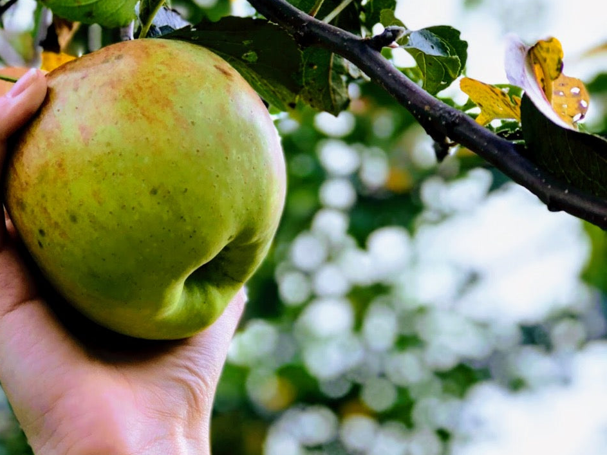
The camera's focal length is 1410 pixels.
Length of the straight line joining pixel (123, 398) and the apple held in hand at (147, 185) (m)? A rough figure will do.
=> 0.11m
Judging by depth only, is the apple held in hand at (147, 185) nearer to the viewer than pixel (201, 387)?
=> Yes
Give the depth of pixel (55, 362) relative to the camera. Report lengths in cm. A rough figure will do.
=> 46cm
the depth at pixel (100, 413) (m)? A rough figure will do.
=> 0.46m
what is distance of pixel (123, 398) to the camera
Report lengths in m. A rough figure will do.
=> 0.47m
